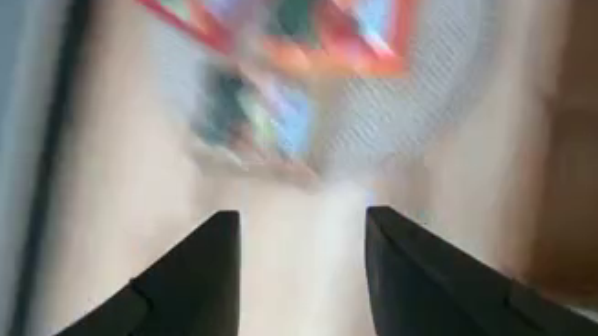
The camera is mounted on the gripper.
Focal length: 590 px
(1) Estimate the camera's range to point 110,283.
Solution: 0.365 m
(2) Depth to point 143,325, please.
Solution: 0.064 m
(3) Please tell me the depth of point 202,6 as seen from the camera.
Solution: 0.330 m
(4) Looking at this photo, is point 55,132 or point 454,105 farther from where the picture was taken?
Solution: point 55,132
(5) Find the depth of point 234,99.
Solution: 0.327 m
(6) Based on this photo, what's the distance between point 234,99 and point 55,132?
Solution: 0.124 m
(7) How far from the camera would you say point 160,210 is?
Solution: 0.355 m
